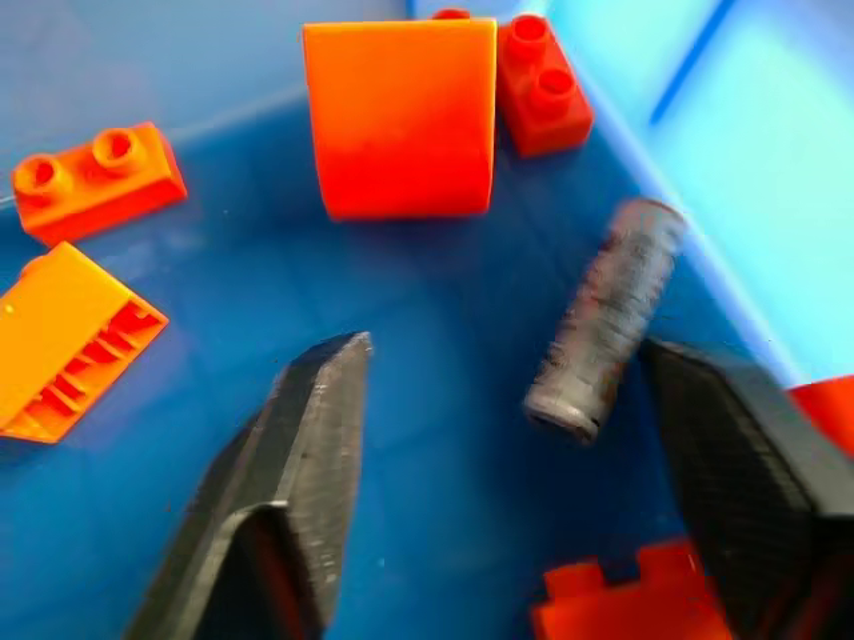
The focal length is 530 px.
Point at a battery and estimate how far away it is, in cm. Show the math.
Position in the image: (603, 322)
Edges: (574, 300), (644, 332)
Size in pixels = sqrt((644 - 574)^2 + (332 - 300)^2) = 77 px
True size ≈ 1.4 cm
Distance = focal length * true size / size in pixels = 530 * 1.4 / 77 = 9.6 cm
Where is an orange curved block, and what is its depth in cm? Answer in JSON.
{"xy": [402, 112], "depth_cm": 10.0}
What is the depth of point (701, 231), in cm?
11.3
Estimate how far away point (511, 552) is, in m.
0.093
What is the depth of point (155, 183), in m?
0.118
